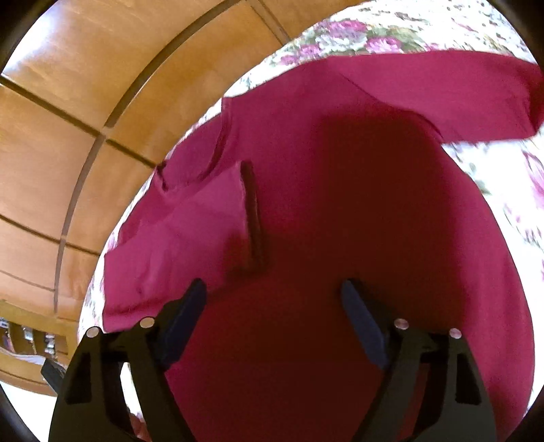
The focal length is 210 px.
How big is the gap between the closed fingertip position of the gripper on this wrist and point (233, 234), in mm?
51

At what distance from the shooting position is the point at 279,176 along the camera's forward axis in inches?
6.02

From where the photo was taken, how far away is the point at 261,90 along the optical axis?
19.5 cm

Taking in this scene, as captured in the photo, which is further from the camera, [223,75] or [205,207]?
[223,75]

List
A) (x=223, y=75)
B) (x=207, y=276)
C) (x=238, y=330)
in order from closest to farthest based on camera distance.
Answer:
(x=238, y=330)
(x=207, y=276)
(x=223, y=75)

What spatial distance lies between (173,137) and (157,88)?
0.11 meters

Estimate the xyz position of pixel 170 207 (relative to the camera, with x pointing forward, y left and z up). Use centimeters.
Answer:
(21.7, 11.5, 2.2)

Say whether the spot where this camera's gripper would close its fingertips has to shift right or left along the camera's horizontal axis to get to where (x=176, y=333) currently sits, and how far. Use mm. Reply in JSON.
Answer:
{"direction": "left", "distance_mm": 43}

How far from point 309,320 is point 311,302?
1.2 cm

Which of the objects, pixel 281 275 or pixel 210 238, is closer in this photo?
pixel 281 275

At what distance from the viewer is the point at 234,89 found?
261 millimetres

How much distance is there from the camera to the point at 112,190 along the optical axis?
38.0 cm

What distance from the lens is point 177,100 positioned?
0.31 m

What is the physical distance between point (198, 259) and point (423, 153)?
0.19 meters

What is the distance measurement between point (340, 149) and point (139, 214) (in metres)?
0.27

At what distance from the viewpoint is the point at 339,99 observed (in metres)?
0.14

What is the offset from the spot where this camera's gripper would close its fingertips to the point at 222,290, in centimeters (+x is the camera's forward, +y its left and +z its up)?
(2.1, 3.9, -1.1)

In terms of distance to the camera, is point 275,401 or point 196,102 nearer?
point 275,401

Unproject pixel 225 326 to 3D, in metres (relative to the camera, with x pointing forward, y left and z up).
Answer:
(0.140, 0.034, -0.073)

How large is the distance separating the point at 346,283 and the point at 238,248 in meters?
0.08

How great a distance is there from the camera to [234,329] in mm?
136

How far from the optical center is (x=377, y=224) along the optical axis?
4.42 inches

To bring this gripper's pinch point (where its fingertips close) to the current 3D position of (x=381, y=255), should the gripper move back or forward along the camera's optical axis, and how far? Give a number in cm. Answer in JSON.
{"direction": "back", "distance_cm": 2.3}

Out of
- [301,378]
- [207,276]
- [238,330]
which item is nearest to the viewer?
[301,378]

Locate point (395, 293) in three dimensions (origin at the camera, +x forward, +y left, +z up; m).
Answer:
(0.097, -0.068, -0.036)

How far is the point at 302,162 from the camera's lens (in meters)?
0.15

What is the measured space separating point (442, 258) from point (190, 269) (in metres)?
0.19
